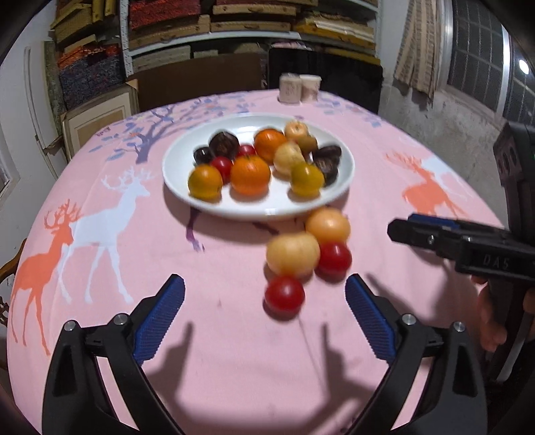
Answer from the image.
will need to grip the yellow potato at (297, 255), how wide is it 42 mm
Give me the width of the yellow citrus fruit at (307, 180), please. 37 mm
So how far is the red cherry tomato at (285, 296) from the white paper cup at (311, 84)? 601 mm
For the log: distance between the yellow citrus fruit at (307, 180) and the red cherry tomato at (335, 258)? 91 mm
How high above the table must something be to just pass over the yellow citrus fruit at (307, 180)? 41 mm
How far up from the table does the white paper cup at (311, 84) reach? 80 mm
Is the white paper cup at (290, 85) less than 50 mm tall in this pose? no
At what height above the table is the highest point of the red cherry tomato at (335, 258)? 25 mm
